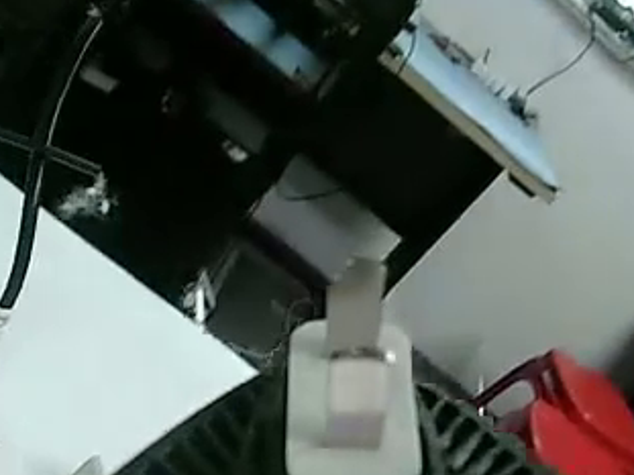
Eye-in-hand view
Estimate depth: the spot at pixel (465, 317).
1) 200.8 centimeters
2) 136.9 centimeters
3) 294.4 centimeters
1)
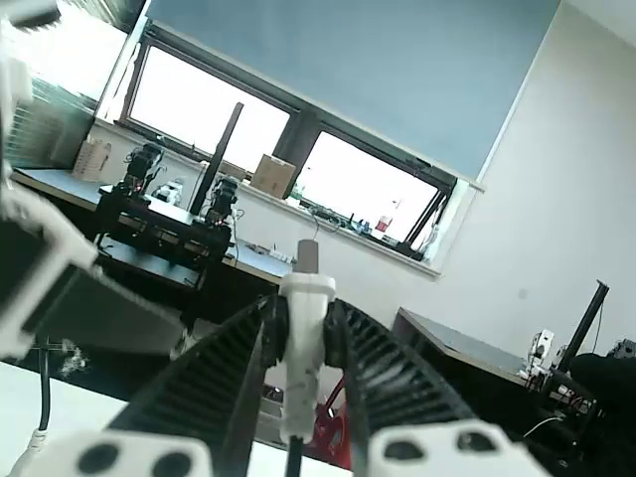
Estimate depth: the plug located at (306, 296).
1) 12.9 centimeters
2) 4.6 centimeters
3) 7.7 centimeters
1)
